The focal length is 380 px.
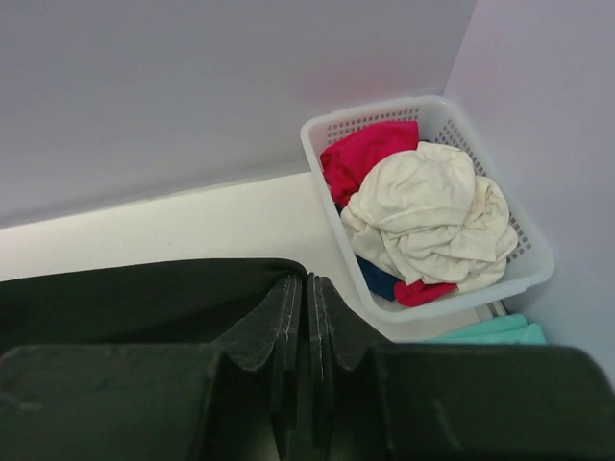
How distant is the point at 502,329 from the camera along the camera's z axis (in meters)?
0.52

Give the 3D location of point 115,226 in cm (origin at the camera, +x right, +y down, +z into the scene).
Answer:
(-31.8, -0.5, 63.1)

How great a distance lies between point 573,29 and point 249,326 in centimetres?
47.6

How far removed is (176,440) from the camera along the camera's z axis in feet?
0.09

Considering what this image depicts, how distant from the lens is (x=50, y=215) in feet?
2.11

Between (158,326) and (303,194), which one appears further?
(303,194)

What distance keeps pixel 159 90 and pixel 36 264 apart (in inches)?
13.82

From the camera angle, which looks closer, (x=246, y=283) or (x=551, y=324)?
(x=246, y=283)

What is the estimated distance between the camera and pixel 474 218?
21.17 inches

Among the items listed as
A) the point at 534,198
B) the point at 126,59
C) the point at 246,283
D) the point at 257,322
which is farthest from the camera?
the point at 534,198

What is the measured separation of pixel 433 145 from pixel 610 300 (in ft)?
1.00

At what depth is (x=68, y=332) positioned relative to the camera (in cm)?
19.0

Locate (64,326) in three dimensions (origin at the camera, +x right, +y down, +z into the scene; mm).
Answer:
(-121, 49, 188)

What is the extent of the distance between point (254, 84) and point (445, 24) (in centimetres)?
28.0

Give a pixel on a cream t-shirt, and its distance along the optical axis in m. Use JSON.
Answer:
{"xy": [423, 216], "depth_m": 0.518}

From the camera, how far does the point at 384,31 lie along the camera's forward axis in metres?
0.51

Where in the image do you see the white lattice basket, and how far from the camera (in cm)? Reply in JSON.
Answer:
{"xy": [524, 274], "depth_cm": 50.5}

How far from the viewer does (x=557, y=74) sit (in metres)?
0.42

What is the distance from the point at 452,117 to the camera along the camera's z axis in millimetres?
613
